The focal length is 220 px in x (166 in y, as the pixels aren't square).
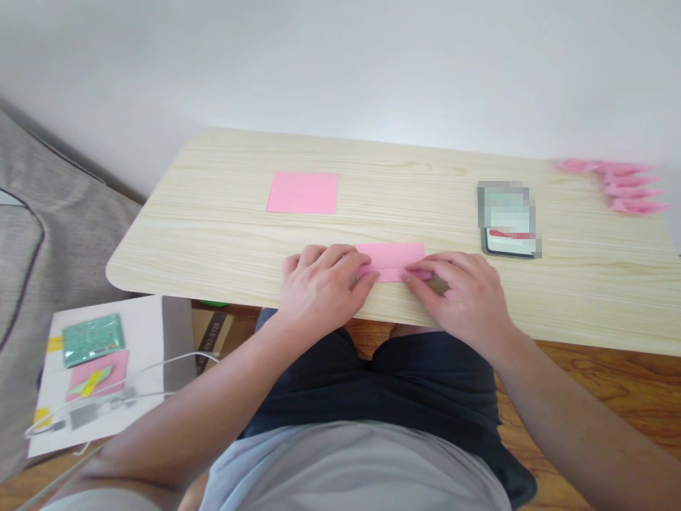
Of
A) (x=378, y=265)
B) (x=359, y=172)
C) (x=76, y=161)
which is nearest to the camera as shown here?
(x=378, y=265)

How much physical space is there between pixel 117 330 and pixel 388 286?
2.067 ft

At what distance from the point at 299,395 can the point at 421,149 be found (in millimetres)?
561

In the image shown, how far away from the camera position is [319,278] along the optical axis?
0.780 ft

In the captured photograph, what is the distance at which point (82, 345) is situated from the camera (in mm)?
478

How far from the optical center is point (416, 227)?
1.111 feet

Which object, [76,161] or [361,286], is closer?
[361,286]

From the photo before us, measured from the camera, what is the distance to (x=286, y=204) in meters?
0.342

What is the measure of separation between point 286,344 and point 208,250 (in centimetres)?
20.3

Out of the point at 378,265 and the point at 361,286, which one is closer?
the point at 361,286

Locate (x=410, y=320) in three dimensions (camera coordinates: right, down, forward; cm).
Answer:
(8.6, 10.6, 27.8)

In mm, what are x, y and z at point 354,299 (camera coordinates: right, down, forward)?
(15, 65, 249)

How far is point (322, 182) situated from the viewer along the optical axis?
0.371 m

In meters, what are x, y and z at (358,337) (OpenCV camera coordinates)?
(0.071, 0.445, 0.909)

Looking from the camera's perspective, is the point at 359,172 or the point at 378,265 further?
the point at 359,172

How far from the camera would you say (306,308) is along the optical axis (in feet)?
0.756

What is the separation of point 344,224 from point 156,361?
587mm

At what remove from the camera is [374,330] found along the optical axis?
943 millimetres

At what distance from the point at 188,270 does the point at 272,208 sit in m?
0.165

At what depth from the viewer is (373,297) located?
0.285m

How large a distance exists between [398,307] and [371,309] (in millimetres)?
34

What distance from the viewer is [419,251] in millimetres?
320

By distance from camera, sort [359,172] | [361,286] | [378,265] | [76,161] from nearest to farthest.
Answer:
[361,286]
[378,265]
[359,172]
[76,161]
